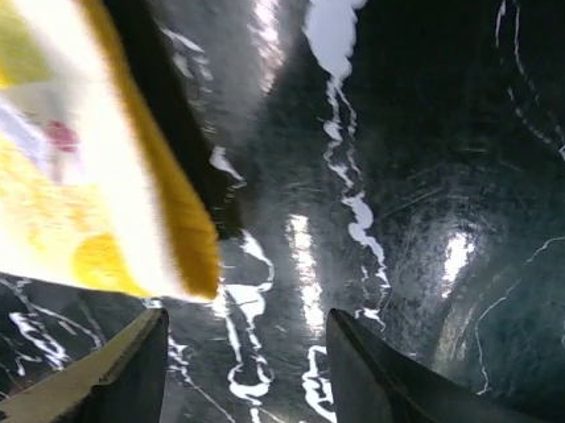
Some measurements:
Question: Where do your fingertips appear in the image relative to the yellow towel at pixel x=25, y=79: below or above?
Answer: Below

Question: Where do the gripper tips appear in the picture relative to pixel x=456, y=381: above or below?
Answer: Above

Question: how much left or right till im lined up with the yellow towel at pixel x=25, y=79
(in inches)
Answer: Left: 2in

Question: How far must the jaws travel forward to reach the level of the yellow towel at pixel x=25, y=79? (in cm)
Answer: 4cm

